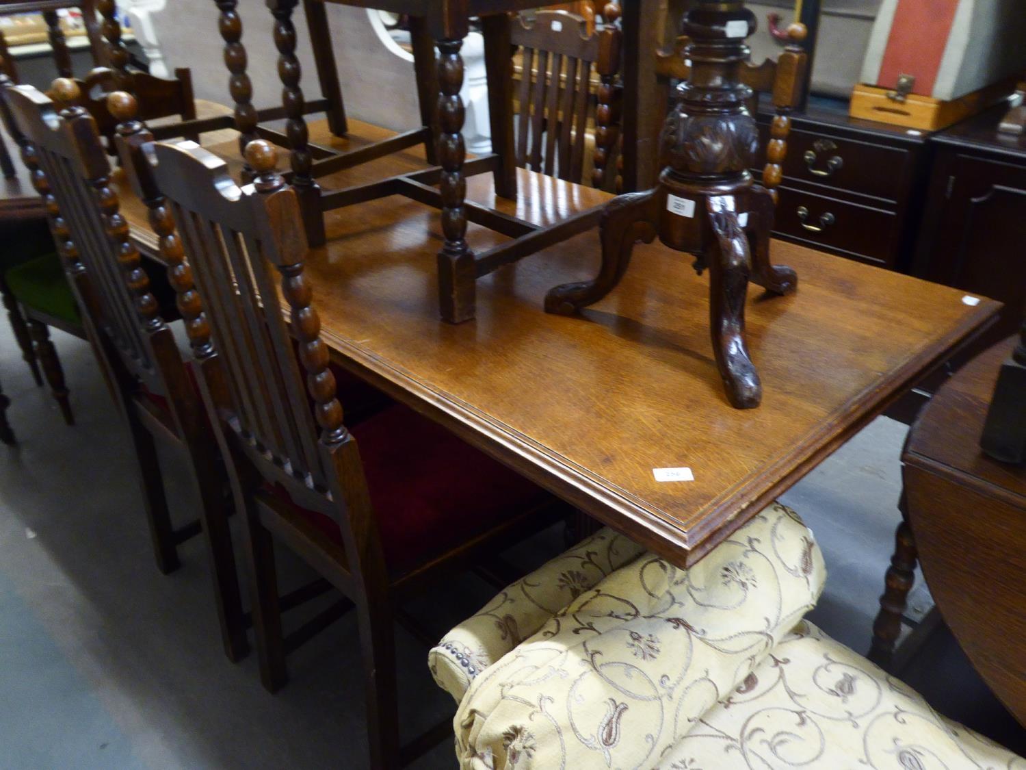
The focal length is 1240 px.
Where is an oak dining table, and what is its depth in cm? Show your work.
Location: (615, 355)
Endpoints: (135, 238), (879, 411)
Apparent span = √((879 - 135)² + (411 - 238)²) = 764 px
Real span ≈ 99.5 cm
Depth = focal length × real span / apparent span = 1240 × 99.5 / 764 = 161.5 cm
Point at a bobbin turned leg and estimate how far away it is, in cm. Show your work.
Location: (453, 193)
Endpoints: (449, 41), (457, 322)
Apparent span = √((457 - 449)² + (322 - 41)²) = 281 px
Real span ≈ 37.3 cm
Depth = focal length × real span / apparent span = 1240 × 37.3 / 281 = 164.6 cm
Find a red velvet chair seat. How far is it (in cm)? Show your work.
Location: (429, 488)
Endpoints: (279, 490), (540, 502)
Apparent span = √((540 - 279)² + (502 - 490)²) = 261 px
Real span ≈ 38.0 cm
Depth = focal length × real span / apparent span = 1240 × 38.0 / 261 = 180.5 cm
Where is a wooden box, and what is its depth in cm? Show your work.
Location: (925, 105)
Endpoints: (849, 111), (1015, 88)
Apparent span = √((1015 - 849)² + (111 - 88)²) = 168 px
Real span ≈ 33.3 cm
Depth = focal length × real span / apparent span = 1240 × 33.3 / 168 = 245.8 cm
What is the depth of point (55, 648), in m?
2.17
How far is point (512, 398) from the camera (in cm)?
153.7
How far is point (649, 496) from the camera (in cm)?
137.1
